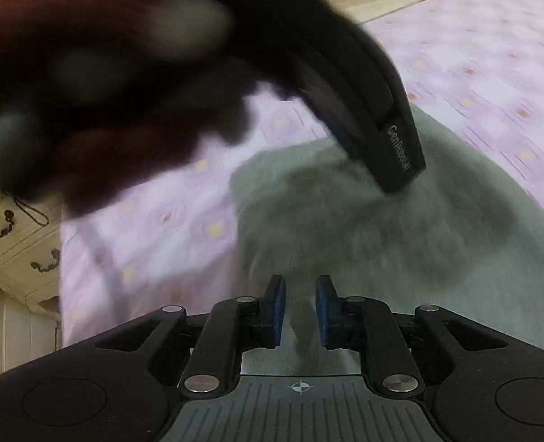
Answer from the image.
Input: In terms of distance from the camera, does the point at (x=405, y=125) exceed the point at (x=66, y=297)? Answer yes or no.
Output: no
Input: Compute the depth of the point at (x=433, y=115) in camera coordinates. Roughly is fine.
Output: 28 centimeters
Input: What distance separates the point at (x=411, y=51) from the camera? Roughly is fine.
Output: 35 centimeters
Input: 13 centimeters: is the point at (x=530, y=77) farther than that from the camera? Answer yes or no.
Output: yes
